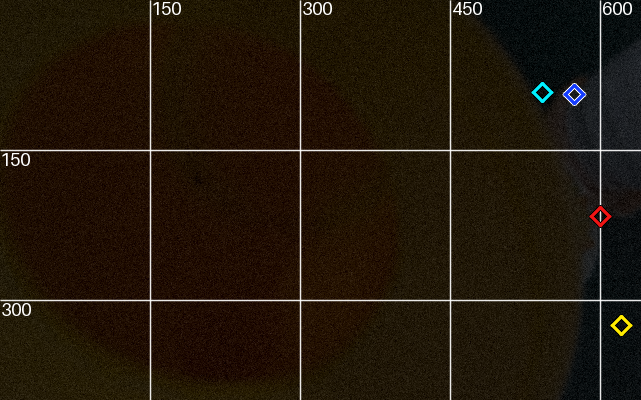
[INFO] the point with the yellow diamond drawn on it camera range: 37.4 cm.
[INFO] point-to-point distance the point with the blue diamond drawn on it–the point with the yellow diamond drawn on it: 20.3 cm.
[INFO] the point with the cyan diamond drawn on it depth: 39.9 cm.
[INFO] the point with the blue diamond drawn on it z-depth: 36.4 cm.
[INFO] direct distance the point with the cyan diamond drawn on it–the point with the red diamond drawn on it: 12.8 cm.
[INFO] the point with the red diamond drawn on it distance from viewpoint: 39.6 cm.
